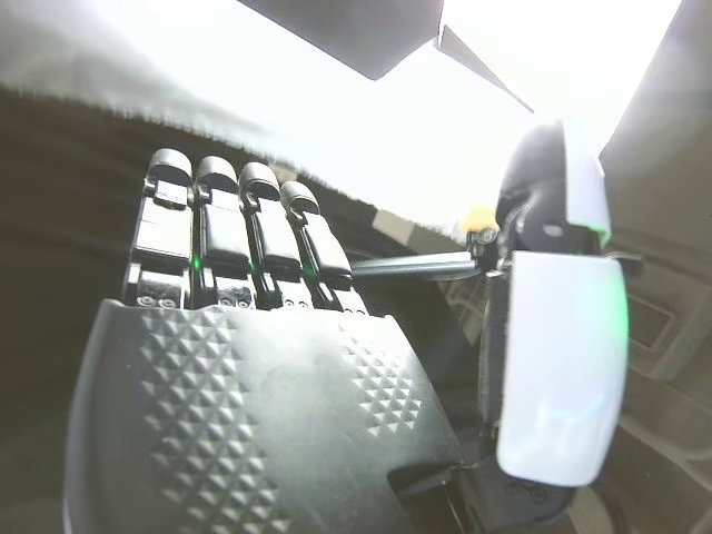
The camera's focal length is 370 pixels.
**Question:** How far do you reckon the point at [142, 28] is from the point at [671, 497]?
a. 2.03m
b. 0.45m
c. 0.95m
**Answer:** a. 2.03m

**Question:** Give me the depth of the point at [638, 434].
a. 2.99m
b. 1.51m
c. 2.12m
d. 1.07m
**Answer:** b. 1.51m

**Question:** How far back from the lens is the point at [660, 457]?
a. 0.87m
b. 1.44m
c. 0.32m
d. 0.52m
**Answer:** b. 1.44m

